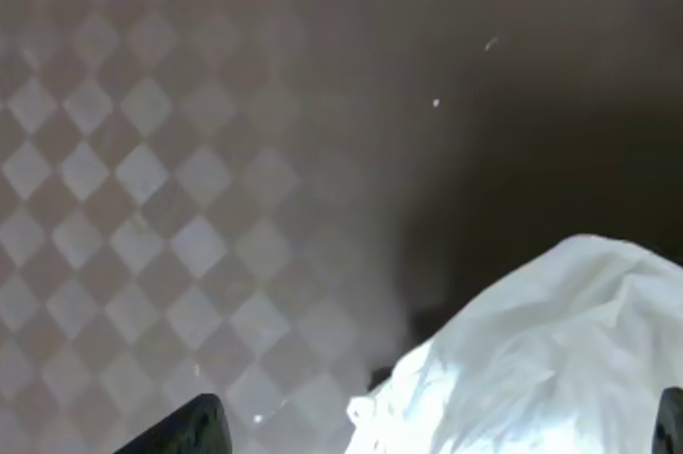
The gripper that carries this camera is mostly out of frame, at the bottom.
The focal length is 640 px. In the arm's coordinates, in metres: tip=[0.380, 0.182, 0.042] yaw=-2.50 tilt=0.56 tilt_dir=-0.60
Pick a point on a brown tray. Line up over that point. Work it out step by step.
Brown tray: at (201, 123)
Where the gripper would land: (473, 392)
Error right in the image ≈ -0.069 m
Error up in the image ≈ 0.064 m
Image right, in the arm's axes = (cos(yaw), sin(yaw)) = (cos(-2.50), sin(-2.50)) = (-0.801, -0.598)
Image up, in the arm's axes = (-sin(yaw), cos(yaw)) = (0.598, -0.801)
Move = error right * image right + error up * image up = -0.069 * (-0.801, -0.598) + 0.064 * (0.598, -0.801) = (0.094, -0.010) m
Goal = tip + move = (0.380, 0.182) + (0.094, -0.010) = (0.474, 0.172) m
Length of the move = sqrt(0.094^2 + (-0.010)^2) = 0.095 m
Lined up to begin with (within 0.02 m)? 0.095 >= 0.02, so no
